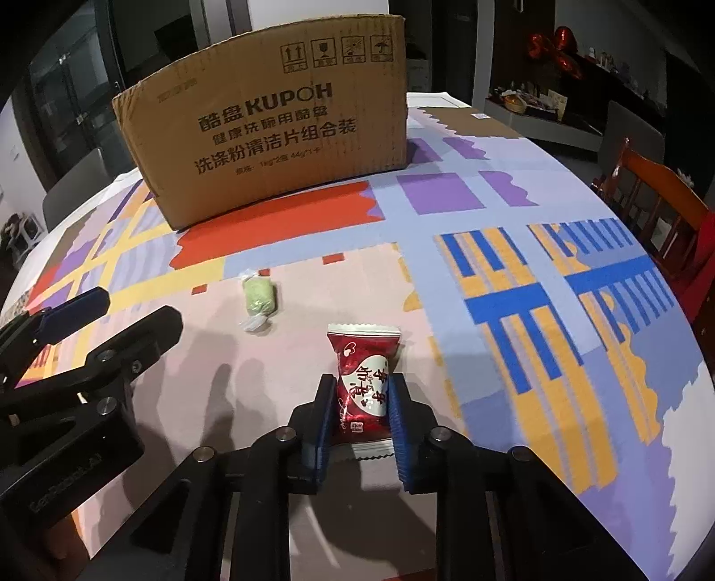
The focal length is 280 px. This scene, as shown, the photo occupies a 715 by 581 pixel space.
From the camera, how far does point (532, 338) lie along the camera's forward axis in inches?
5.45

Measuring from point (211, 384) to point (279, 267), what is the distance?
89mm

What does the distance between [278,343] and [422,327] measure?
8.0 centimetres

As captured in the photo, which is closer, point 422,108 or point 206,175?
point 206,175

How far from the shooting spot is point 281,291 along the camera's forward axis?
0.554 feet

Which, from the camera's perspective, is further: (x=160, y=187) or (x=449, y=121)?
(x=449, y=121)

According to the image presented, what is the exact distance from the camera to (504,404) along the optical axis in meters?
0.120

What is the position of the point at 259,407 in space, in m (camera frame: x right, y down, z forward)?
(-0.052, 0.051, 0.128)

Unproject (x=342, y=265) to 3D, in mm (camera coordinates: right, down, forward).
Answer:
(-12, -28, 177)

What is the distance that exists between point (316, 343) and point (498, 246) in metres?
0.143

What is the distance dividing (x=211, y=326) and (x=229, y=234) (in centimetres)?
9.1

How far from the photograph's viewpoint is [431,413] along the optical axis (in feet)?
0.284

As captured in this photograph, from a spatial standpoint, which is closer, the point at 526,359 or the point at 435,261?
the point at 526,359

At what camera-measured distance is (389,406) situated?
0.342 ft

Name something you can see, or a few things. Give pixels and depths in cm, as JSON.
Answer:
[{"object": "tablecloth", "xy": [447, 268], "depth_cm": 17.0}, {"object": "red snack packet", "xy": [362, 380], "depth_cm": 10.8}, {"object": "cardboard box", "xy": [268, 125], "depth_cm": 17.0}]

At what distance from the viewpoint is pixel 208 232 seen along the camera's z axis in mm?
214

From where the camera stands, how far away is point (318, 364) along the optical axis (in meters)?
0.140

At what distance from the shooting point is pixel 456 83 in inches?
80.49
